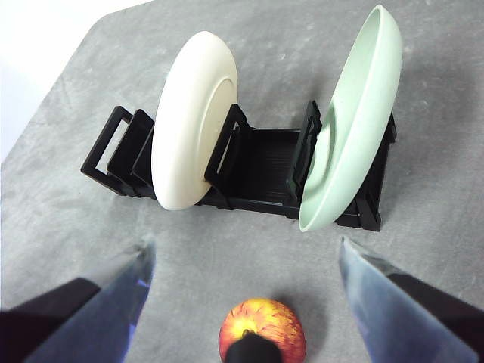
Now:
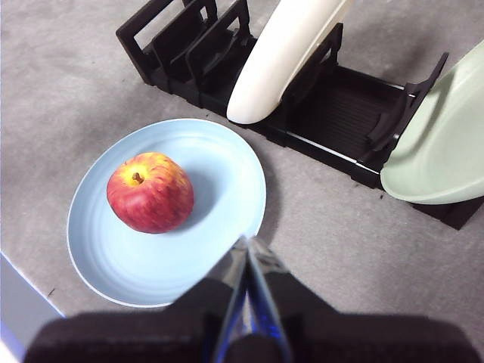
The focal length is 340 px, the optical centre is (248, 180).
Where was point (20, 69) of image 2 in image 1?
[28, 218]
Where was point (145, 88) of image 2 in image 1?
[120, 199]
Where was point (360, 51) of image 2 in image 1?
[271, 108]
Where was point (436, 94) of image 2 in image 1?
[328, 125]
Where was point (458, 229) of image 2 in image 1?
[378, 231]
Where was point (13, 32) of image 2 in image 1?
[17, 190]
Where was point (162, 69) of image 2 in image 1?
[124, 182]
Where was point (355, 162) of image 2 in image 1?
[282, 205]
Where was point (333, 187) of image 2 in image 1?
[276, 230]
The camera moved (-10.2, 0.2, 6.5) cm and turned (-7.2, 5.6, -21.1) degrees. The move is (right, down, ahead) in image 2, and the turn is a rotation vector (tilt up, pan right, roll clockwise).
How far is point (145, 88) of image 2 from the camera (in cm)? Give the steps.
Match in image 1: (120, 199)
Lens distortion: small
With the camera's turn undone = (120, 199) rotated by (7.2, -5.6, 21.1) degrees = (90, 101)
Disparity in x = 90 − 145 = -55 px
Pixels from centre = 90 − 248 = -158 px
Depth = (focal length × move right − pixels from centre × move ahead) ÷ disparity = (340 × (-10.2) − (-158) × 6.5) ÷ (-55) = (-3468 − (-1027)) ÷ (-55) = -2441 ÷ (-55) = 44.4 cm
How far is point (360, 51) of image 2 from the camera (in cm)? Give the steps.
Match in image 1: (271, 108)
Lens distortion: small
With the camera's turn undone = (271, 108) rotated by (7.2, -5.6, 21.1) degrees = (272, 71)
Disparity in x = 272 − 360 = -88 px
Pixels from centre = 272 − 248 = 24 px
Depth = (focal length × move right − pixels from centre × move ahead) ÷ disparity = (340 × (-10.2) − 24 × 6.5) ÷ (-88) = (-3468 − 156) ÷ (-88) = -3624 ÷ (-88) = 41.2 cm
